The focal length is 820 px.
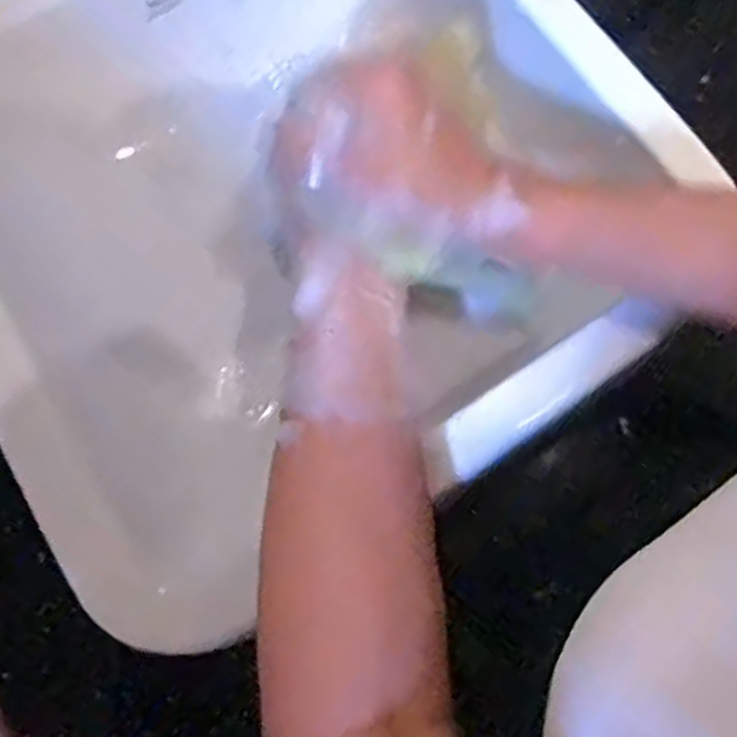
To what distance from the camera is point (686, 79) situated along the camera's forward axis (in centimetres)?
72.3

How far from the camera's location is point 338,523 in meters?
0.33

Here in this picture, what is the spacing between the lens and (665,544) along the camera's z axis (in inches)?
10.15

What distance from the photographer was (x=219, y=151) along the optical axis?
569 mm

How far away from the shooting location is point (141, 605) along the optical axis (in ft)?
1.34

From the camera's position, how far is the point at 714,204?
33.4 cm

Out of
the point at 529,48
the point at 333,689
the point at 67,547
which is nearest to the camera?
the point at 333,689

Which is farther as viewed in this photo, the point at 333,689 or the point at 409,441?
the point at 409,441

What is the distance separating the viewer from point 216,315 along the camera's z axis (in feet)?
1.81

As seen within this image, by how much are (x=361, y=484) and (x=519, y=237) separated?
12.9 centimetres

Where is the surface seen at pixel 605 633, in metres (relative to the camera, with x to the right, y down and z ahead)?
(0.071, 0.079, 0.247)

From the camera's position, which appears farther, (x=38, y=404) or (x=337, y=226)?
(x=38, y=404)

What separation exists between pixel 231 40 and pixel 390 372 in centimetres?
32.5

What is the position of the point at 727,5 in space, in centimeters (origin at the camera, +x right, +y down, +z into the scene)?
(32.1, -32.5, 68.1)

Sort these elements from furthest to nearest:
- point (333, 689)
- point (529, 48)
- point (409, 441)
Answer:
point (529, 48)
point (409, 441)
point (333, 689)

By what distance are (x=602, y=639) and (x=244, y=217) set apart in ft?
1.34

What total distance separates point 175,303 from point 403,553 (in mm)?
281

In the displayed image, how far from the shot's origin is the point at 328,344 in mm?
354

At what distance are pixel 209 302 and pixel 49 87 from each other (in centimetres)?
16.6

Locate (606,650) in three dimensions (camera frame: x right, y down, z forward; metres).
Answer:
(0.070, 0.082, 0.241)

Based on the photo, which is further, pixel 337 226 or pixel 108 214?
pixel 108 214

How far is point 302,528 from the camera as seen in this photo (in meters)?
0.32

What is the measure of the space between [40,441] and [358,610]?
204 mm
